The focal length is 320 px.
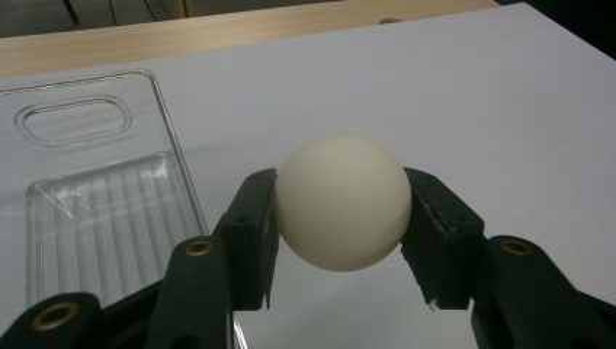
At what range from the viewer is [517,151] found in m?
0.30

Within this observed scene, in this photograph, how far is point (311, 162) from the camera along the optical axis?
76 mm

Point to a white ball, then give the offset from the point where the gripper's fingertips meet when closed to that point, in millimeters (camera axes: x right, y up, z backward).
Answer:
(343, 201), offset (-2, 1, 43)

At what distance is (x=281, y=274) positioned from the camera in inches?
7.95

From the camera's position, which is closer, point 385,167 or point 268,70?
point 385,167

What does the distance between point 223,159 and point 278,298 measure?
115 millimetres

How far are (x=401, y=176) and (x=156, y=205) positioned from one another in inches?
7.47

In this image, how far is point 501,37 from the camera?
0.43 meters

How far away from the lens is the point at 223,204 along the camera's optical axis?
0.23 metres

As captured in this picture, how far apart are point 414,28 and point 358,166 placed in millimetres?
409

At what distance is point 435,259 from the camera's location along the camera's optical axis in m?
0.07

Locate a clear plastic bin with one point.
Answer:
[95,181]

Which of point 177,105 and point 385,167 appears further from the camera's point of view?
point 177,105

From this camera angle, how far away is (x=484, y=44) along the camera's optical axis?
1.361ft

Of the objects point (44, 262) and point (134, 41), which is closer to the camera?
point (44, 262)

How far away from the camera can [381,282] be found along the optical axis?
20.8cm

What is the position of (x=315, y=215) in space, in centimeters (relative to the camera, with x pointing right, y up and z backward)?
(0.2, -1.0, -7.3)

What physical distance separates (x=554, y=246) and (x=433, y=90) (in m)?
0.18

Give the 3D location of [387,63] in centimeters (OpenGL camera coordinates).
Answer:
(8.9, 12.6, -35.6)
